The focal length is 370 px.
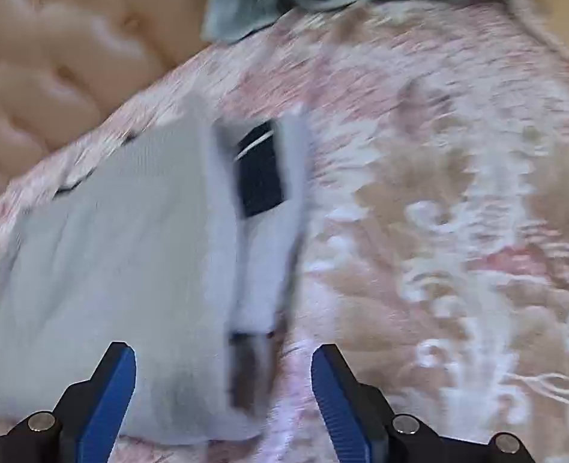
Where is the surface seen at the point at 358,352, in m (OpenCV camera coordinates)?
(0.031, 0.048, 0.142)

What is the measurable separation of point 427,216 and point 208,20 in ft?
1.047

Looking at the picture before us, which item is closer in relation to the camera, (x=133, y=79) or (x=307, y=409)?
(x=307, y=409)

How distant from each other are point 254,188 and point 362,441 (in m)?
0.132

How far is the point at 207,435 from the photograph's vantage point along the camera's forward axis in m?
0.126

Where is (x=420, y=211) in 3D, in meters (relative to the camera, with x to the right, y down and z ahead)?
(0.061, -0.009, 0.157)

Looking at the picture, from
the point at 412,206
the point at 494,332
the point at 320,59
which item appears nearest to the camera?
the point at 494,332

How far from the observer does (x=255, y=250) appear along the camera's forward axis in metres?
0.166

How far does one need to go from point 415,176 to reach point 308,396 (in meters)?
0.110

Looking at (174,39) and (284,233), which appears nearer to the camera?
(284,233)

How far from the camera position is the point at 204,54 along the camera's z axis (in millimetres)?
372

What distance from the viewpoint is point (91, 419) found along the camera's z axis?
6.7cm

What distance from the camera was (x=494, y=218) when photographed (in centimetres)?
14.2

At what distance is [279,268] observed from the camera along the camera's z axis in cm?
16.3

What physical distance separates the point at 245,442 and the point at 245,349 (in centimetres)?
4.1

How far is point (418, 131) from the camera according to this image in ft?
0.597

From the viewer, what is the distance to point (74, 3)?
350mm

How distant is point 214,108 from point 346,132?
12.6 cm

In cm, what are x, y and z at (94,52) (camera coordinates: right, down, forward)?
(-24.4, -24.8, 40.8)

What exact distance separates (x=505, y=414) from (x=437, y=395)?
2.9 centimetres

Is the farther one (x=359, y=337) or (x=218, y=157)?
(x=218, y=157)

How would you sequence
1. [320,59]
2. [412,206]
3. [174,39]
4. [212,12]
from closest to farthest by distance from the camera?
1. [412,206]
2. [320,59]
3. [212,12]
4. [174,39]

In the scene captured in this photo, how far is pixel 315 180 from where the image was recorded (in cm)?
19.3
